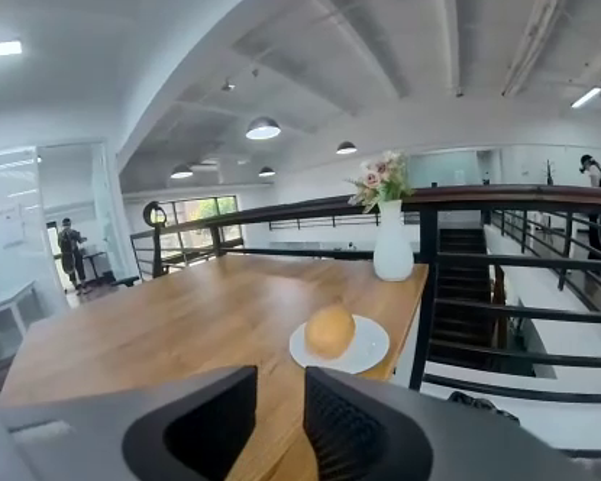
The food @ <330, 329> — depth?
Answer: 288 mm.
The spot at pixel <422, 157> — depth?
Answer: 4659 mm.
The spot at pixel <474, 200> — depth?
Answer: 599 mm.
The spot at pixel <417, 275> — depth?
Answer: 560 mm.
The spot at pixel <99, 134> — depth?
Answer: 2148 mm.
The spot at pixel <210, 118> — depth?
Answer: 4427 mm.
